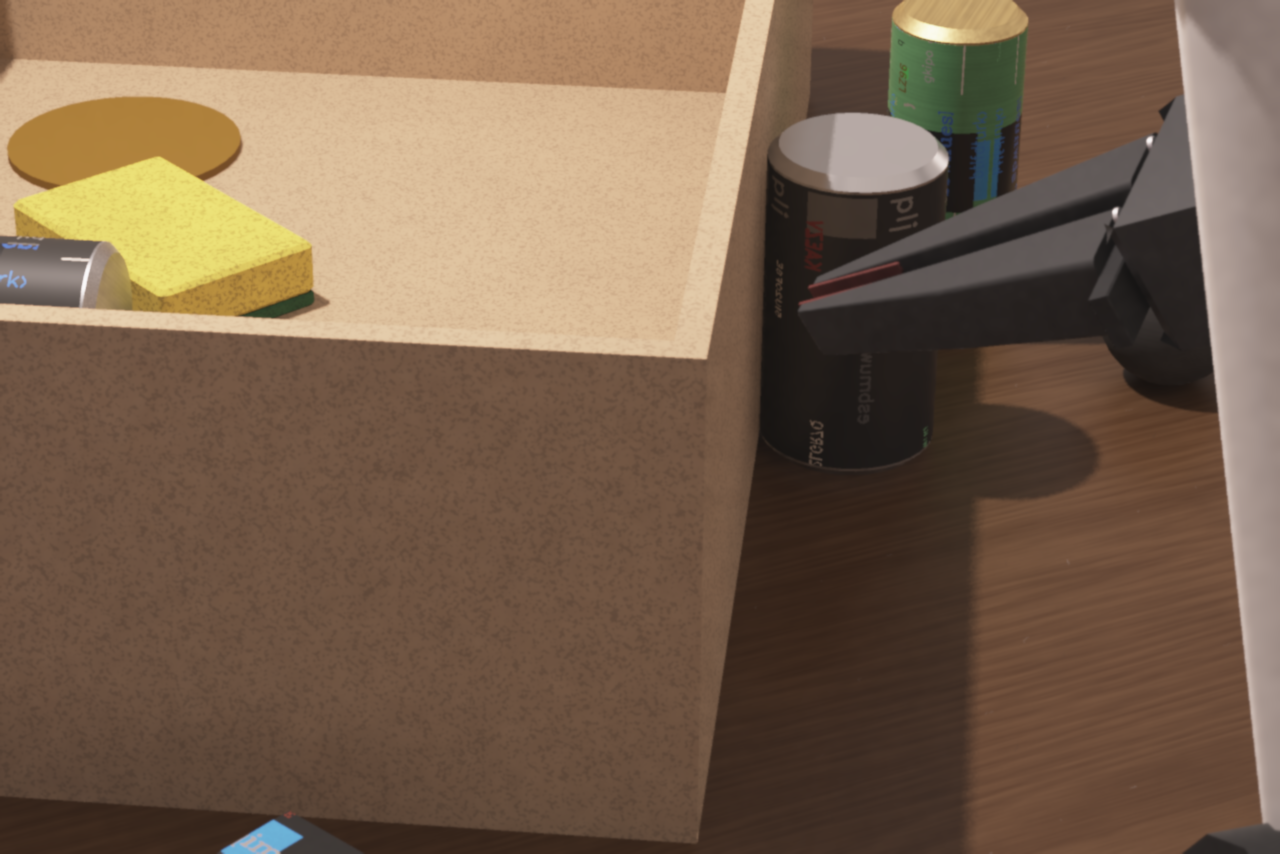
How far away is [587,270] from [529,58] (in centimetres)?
20.4

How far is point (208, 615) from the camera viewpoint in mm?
977

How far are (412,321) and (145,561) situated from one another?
1.146 feet

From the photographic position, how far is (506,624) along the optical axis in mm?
968

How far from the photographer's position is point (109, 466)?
3.135 feet

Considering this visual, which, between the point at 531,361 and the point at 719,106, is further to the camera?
the point at 719,106

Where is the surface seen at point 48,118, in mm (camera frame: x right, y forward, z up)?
(-271, 1473, 141)

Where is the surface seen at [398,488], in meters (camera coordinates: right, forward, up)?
(-0.071, 0.949, -0.018)

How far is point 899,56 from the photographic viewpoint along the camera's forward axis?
1.254 metres

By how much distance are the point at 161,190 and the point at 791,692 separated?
41.6 cm

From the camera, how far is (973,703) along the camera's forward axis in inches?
42.09

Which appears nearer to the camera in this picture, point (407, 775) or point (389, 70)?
point (407, 775)

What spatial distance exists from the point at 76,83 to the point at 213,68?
65 millimetres

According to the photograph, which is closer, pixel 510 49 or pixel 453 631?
pixel 453 631

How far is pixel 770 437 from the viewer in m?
1.211

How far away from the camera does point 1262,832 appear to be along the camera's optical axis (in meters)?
0.620

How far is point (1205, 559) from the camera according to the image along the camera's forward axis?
115.1 centimetres
